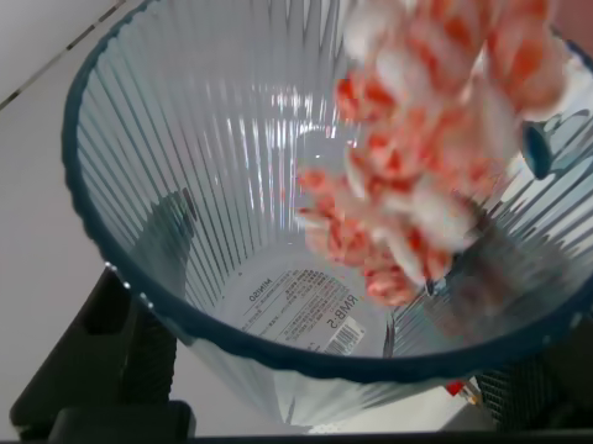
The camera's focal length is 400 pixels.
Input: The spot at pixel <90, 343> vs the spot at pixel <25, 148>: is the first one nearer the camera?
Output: yes
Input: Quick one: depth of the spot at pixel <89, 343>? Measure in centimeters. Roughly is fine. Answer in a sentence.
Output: The spot at pixel <89, 343> sits about 7 cm away.
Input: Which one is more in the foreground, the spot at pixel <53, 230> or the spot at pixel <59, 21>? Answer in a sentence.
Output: The spot at pixel <59, 21> is closest.
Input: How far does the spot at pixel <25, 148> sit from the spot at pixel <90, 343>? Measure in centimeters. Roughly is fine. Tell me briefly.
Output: Approximately 42 cm.
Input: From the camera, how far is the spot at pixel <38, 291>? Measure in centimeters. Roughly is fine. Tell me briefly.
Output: 40 cm.
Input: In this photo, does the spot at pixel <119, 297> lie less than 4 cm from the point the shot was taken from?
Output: no
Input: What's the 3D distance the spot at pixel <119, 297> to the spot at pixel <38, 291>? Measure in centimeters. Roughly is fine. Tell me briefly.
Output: About 40 cm, straight-line.
